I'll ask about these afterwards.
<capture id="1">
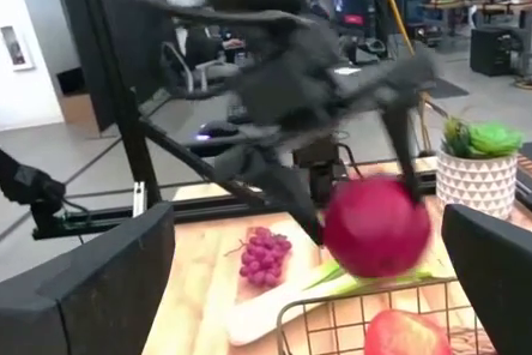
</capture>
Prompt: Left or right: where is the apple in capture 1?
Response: right

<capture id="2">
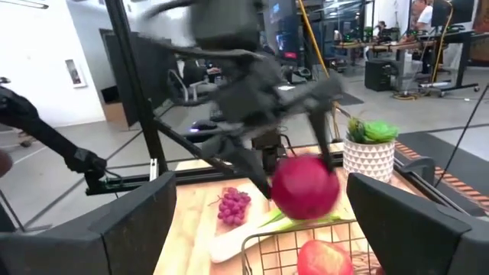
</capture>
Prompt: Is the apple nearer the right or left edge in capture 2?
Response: right

